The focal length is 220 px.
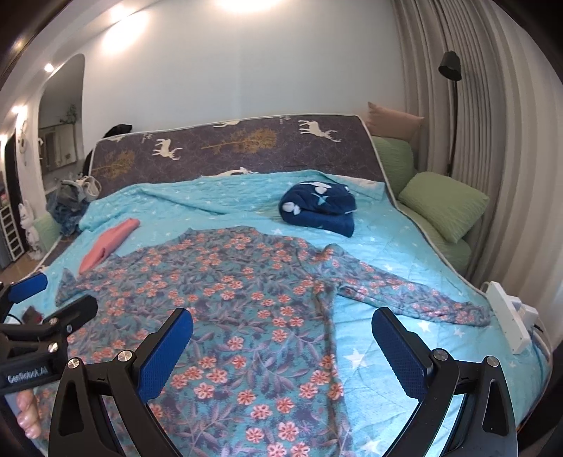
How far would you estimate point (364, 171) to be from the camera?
3.540 feet

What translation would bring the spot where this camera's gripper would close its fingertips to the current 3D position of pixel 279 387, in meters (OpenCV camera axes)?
(-0.005, 0.102, 0.050)

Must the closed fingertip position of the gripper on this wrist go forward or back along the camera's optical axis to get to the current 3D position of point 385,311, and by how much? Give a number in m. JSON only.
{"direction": "back", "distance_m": 0.035}

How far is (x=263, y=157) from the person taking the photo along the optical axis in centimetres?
111.1

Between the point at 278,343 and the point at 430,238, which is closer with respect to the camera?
the point at 278,343

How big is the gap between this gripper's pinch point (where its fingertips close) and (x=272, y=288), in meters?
0.191

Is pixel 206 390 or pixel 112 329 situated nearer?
pixel 206 390

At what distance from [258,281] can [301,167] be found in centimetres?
89.4

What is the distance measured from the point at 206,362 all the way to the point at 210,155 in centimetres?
118.3

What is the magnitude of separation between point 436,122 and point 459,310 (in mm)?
1345

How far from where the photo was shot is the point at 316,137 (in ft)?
3.821

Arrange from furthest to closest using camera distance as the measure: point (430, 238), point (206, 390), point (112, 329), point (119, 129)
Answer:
point (119, 129)
point (430, 238)
point (112, 329)
point (206, 390)

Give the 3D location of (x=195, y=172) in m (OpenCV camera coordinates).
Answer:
(-0.485, -0.405, 1.076)

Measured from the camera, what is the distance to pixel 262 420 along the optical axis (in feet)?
0.496

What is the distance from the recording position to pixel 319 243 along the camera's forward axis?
47.0 centimetres

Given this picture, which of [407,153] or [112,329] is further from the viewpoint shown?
[407,153]

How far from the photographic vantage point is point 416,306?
1.004 feet

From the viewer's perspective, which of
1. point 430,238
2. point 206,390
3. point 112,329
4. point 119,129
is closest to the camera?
point 206,390

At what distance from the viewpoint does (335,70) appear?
1165mm

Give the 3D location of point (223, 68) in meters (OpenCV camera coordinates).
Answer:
(-0.418, -1.249, 1.103)

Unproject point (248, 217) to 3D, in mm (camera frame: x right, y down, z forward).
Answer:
(-97, -81, 599)

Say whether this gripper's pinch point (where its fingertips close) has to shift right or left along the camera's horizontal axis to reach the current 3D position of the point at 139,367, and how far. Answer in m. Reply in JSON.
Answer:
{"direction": "left", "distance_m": 0.050}

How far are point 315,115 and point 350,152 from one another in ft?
1.269

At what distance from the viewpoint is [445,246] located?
735 millimetres

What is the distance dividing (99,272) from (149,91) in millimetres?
1522

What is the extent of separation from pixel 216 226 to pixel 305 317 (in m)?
0.383

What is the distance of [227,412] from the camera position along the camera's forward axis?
0.502 feet
